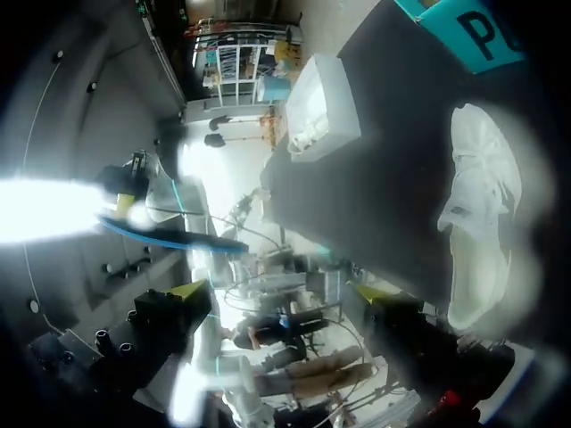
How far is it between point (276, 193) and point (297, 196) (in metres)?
0.64

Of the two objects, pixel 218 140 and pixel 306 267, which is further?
pixel 218 140

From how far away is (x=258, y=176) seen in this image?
4768mm

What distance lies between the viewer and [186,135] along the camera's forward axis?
4.35 metres

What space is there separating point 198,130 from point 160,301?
5.39 meters

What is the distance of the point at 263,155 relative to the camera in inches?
188.09

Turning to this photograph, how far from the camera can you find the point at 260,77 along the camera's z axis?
296.3cm

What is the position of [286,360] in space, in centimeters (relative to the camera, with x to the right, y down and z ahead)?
(15.7, 298.5, 306.8)

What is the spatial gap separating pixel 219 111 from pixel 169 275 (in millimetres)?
4606

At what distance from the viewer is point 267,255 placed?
15.017 ft

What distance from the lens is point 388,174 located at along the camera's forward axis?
37.5cm

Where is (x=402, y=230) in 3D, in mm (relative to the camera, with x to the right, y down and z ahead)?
(271, 31, 349)

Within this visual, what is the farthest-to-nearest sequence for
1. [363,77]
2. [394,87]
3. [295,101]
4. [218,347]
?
[295,101]
[218,347]
[363,77]
[394,87]

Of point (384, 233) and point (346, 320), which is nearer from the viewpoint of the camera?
point (384, 233)

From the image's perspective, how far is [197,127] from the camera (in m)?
4.39

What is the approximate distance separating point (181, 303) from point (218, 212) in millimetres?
4812

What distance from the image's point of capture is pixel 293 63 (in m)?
2.27
